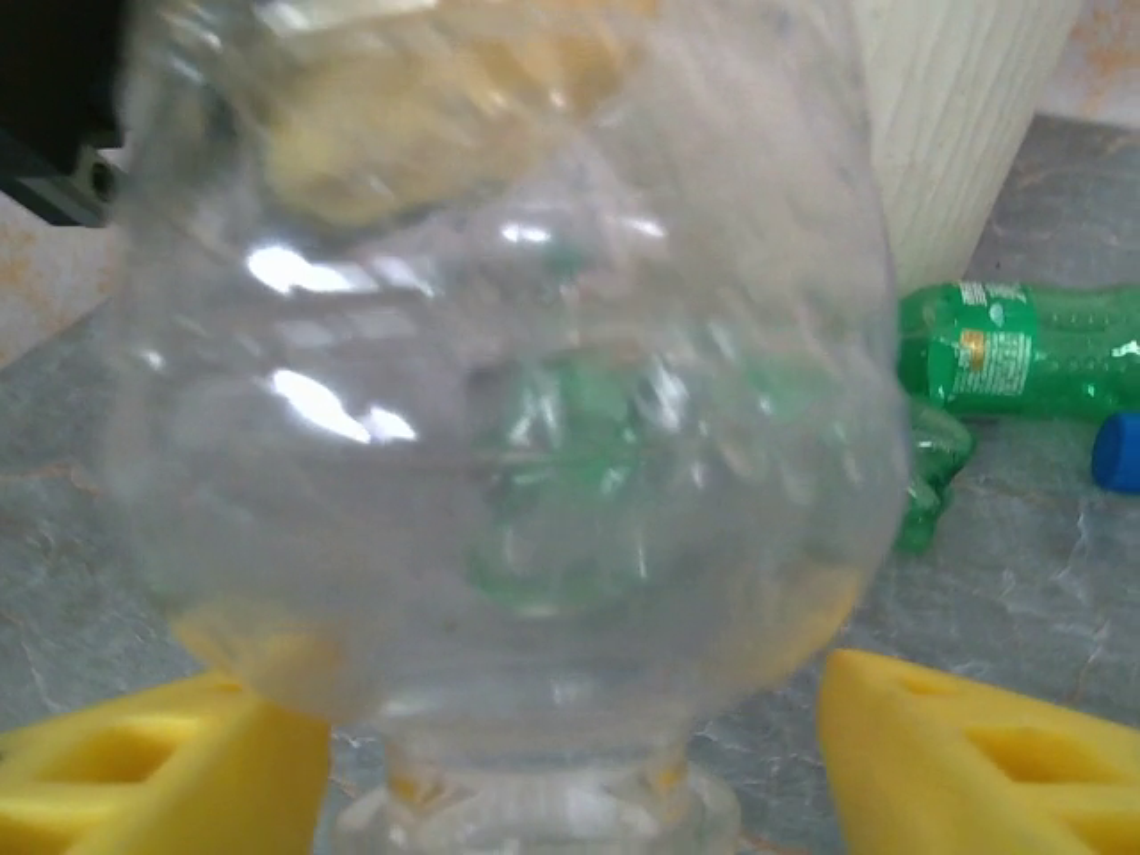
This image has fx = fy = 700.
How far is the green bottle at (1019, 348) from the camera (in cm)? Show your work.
Actual size ≈ 5.6 cm
Endpoints: (1018, 414), (1021, 284)
Size in pixels = √((1021 - 1018)² + (414 - 284)²) = 130 px
Depth = focal length · actual size / size in pixels = 700 · 5.6 / 130 = 30.2 cm
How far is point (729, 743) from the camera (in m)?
0.255
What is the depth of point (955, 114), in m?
0.268
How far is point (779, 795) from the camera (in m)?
0.242
